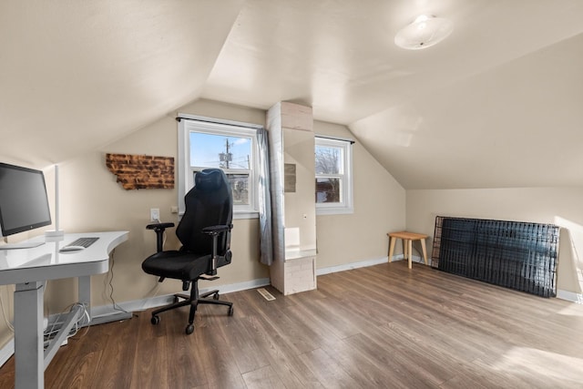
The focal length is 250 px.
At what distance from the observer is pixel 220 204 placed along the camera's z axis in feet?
7.86

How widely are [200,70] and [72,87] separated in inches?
37.5

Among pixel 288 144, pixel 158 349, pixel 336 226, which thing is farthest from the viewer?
pixel 336 226

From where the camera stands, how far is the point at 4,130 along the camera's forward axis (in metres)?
1.25

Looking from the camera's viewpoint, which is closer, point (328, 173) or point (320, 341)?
point (320, 341)

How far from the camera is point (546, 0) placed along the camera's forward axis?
4.57 ft

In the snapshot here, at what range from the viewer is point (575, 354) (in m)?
1.73

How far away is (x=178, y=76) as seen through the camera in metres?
1.90

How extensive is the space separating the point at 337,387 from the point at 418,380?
20.0 inches

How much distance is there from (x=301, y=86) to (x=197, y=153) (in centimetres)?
140

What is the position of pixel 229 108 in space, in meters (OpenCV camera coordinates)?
(-0.75, -1.03, 2.99)

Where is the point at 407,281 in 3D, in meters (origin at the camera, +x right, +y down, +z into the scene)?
(1.52, 1.14, 3.25)

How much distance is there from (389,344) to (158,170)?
263cm

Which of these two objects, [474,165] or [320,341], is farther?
[474,165]

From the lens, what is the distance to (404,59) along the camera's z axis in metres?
2.02

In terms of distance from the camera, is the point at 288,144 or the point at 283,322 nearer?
the point at 283,322

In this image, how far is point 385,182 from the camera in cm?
427

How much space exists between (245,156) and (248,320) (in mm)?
1877

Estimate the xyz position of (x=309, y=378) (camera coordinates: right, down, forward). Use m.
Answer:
(0.11, 1.15, 1.55)

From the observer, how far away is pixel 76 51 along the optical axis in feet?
3.34

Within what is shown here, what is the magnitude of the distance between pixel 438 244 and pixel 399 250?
0.69m

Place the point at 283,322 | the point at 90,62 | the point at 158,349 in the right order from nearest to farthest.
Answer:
the point at 90,62 → the point at 158,349 → the point at 283,322

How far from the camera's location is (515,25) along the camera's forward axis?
1591 mm
